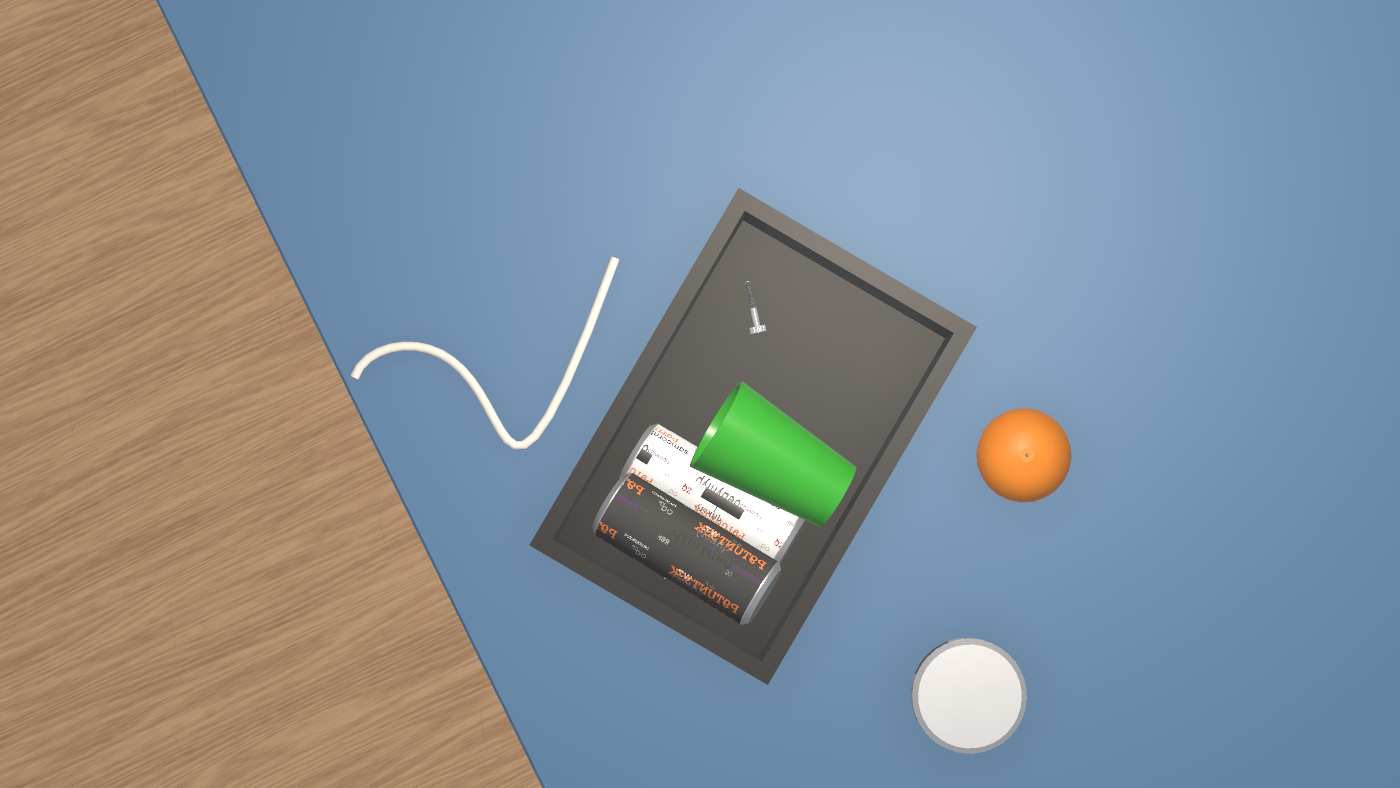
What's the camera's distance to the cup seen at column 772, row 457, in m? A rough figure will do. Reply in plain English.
The cup seen at column 772, row 457 sits about 3.2 meters away.
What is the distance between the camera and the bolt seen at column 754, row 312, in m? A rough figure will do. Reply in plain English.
Around 3.3 meters.
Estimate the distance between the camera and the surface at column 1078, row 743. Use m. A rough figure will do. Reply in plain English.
Approximately 3.3 meters.
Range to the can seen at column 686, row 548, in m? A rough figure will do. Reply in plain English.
That's 3.2 meters.
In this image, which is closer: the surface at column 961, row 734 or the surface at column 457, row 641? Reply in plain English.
The surface at column 961, row 734 is closer to the camera.
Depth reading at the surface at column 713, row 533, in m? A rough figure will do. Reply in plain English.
3.2 meters or so.
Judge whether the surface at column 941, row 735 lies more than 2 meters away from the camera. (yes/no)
Yes.
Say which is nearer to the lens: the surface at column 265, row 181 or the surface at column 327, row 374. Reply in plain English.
It's the surface at column 265, row 181.
